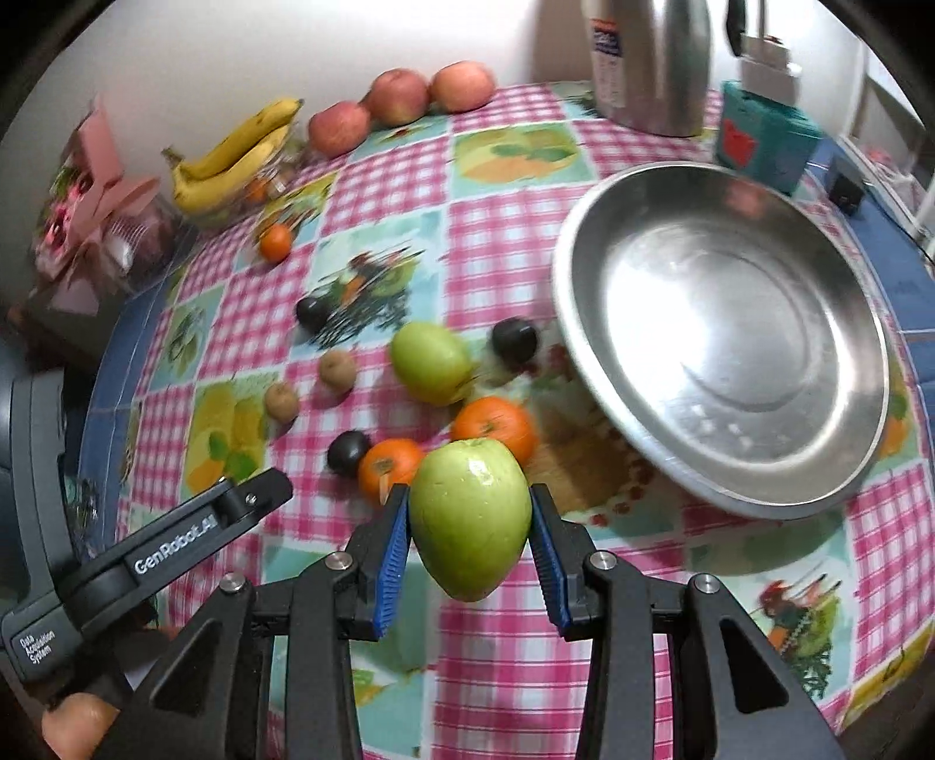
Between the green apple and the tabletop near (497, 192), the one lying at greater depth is the tabletop.
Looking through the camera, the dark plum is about one hundred eighty millimetres away.
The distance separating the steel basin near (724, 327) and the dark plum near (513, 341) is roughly one hundred thirty-one millimetres.
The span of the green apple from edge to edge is thirty-seven millimetres.
